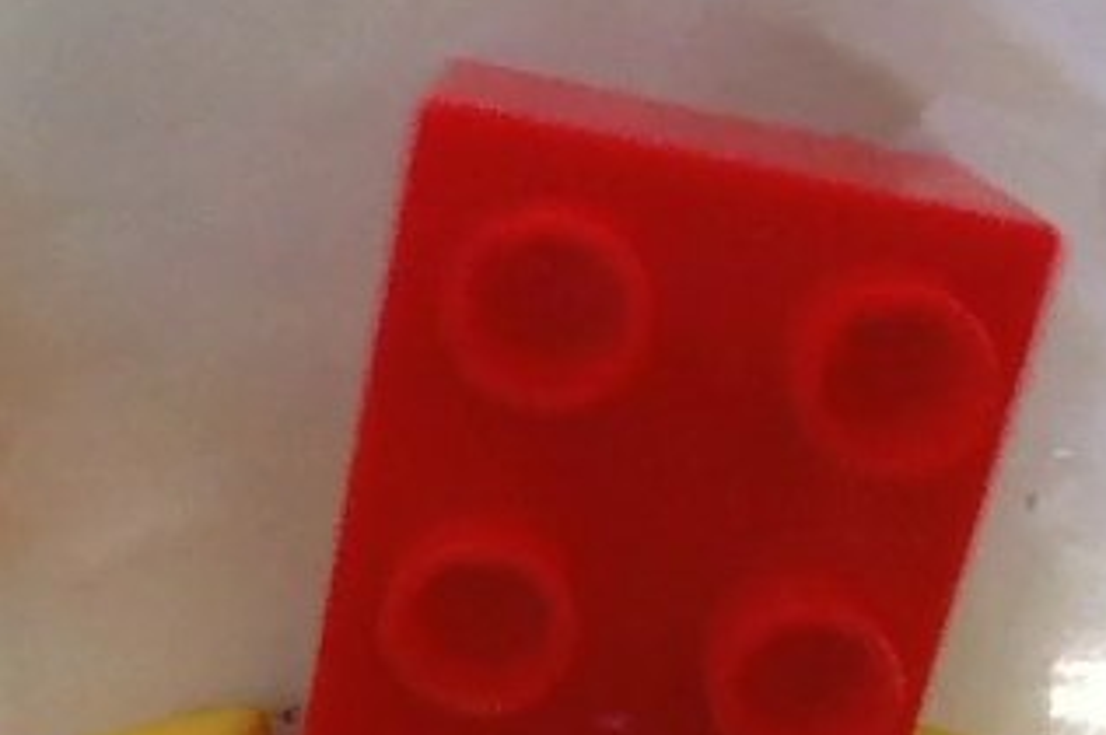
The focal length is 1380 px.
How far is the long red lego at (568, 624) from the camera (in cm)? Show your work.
Actual size: about 3.0 cm
Opposite edges: (335, 578), (918, 694)
Size in the image = sqrt((918 - 335)^2 + (694 - 578)^2) = 594 px
Depth = focal length * actual size / size in the image = 1380 * 3.0 / 594 = 7.0 cm
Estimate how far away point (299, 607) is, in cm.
9.1
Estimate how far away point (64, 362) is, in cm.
8.7
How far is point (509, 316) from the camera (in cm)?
6.5
